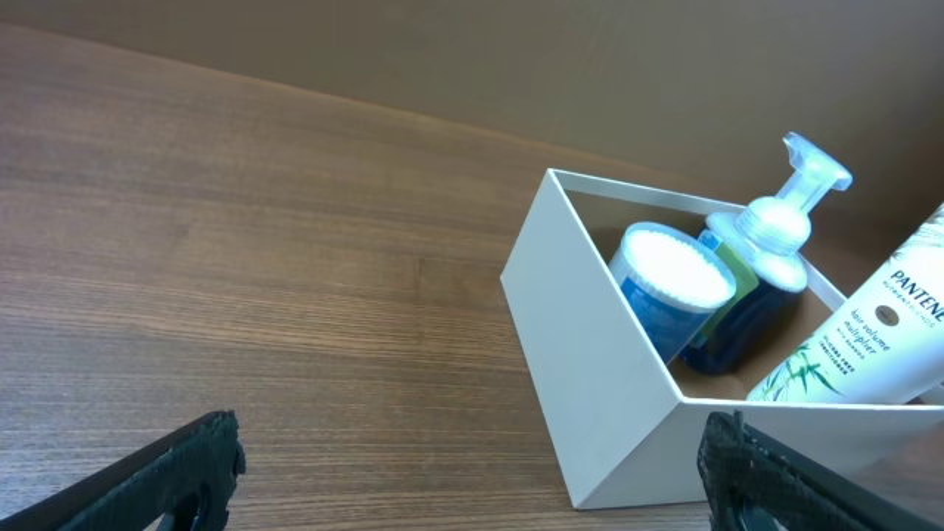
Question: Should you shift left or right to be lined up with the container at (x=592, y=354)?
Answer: I'd say right.

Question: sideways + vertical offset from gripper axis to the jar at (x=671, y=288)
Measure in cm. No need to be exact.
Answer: You'd move 12 cm right and 7 cm down.

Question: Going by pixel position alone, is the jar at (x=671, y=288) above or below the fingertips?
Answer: In the picture, the jar at (x=671, y=288) is above the fingertips.

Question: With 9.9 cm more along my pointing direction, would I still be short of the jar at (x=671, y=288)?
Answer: yes

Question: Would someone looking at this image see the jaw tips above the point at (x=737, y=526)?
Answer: Yes.

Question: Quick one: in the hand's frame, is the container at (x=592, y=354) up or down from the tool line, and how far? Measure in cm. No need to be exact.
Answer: You'd move 8 cm down.

